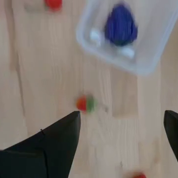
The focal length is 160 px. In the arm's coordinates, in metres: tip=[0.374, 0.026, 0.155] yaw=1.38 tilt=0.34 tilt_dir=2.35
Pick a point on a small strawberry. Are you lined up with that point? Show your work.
Small strawberry: pixel (85, 104)
Where the gripper would land: (93, 93)
Error right in the picture ~ -0.015 m
Error up in the picture ~ -0.016 m
Picture right, in the arm's axes = (cos(yaw), sin(yaw)) = (cos(1.38), sin(1.38)) = (0.190, 0.982)
Picture up, in the arm's axes = (-sin(yaw), cos(yaw)) = (-0.982, 0.190)
Move = error right * picture right + error up * picture up = -0.015 * (0.190, 0.982) + (-0.016) * (-0.982, 0.190) = (0.013, -0.018) m
New position = tip + move = (0.374, 0.026) + (0.013, -0.018) = (0.387, 0.008) m
Length of the move = sqrt(0.013**2 + (-0.018)**2) = 0.022 m
Lined up (within 0.02 m)? 0.022 >= 0.02, so no
